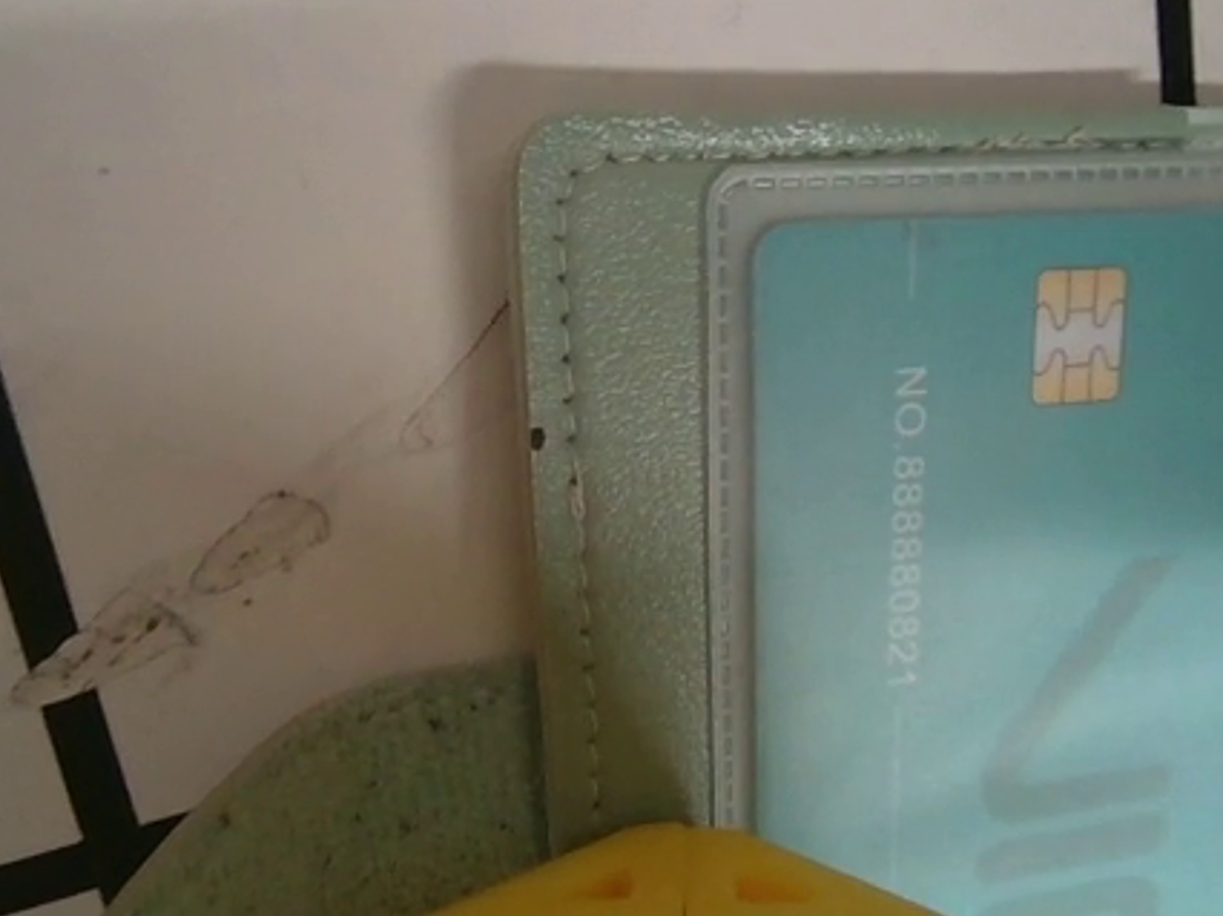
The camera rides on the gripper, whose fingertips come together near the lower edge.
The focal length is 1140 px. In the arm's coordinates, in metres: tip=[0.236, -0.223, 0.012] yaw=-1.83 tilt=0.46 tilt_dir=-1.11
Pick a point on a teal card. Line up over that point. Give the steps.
Teal card: at (1020, 638)
Going straight down, the gripper lands at: (667, 856)
Offset right in the picture ≈ 0.029 m
Offset up in the picture ≈ 0.019 m
Picture right, in the arm's axes = (cos(yaw), sin(yaw)) = (cos(-1.83), sin(-1.83)) = (-0.256, -0.967)
Picture up, in the arm's axes = (-sin(yaw), cos(yaw)) = (0.967, -0.256)
Move = offset right · picture right + offset up · picture up = 0.029 · (-0.256, -0.967) + 0.019 · (0.967, -0.256) = (0.011, -0.033) m
Target = tip + move = (0.236, -0.223) + (0.011, -0.033) = (0.247, -0.256) m
Length of the move = √(0.011² + (-0.033)²) = 0.035 m
Lined up already (within 0.02 m)? 0.035 ≥ 0.02, so no
